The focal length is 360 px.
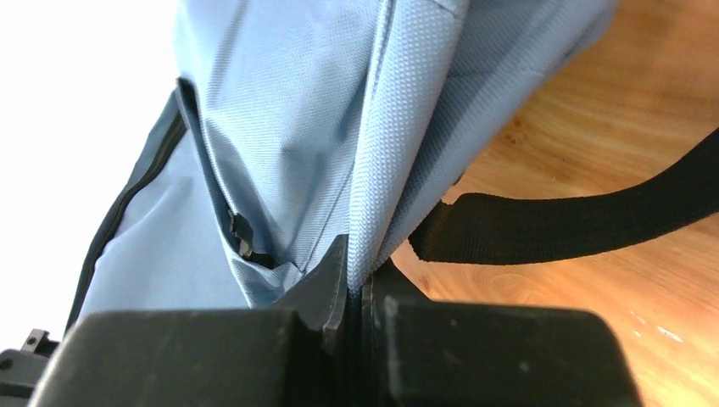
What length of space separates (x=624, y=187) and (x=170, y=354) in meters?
0.191

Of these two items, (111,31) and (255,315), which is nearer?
(255,315)

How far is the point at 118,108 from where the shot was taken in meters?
0.527

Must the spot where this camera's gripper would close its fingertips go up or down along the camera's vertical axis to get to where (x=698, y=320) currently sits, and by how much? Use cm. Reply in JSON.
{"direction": "down", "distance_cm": 2.9}

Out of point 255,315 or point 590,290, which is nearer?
point 255,315

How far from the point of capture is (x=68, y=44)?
1.567 feet

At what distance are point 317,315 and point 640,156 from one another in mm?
160

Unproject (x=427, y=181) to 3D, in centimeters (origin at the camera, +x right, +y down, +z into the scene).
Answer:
(2.0, -0.6, 10.0)

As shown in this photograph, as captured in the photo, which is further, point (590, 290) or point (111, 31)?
point (111, 31)

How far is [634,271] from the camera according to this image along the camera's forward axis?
164mm

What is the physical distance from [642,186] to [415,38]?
12.9 cm

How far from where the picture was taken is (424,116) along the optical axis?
8.7cm

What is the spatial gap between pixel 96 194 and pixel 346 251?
0.596m

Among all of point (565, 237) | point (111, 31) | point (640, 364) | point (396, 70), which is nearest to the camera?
point (396, 70)

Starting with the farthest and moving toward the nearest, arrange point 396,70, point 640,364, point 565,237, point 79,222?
1. point 79,222
2. point 640,364
3. point 565,237
4. point 396,70

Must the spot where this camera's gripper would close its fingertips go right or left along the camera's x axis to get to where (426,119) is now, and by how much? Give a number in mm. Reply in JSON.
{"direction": "right", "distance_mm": 23}

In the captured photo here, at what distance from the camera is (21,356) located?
0.274 meters

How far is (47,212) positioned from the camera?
54.5 centimetres

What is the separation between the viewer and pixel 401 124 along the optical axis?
0.282 feet

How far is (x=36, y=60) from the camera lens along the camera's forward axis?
472 mm

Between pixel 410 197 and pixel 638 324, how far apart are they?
0.144m

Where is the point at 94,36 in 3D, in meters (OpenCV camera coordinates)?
(-0.352, -0.222, 0.485)

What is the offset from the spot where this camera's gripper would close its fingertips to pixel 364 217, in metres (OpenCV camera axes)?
(0.008, -0.014, -0.055)

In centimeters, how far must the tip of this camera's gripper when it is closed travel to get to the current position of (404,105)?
7.8

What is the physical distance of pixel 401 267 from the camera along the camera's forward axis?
1.245 ft

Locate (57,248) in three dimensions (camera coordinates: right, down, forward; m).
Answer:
(-0.473, 0.075, 0.569)

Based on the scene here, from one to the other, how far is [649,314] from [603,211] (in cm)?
5.9
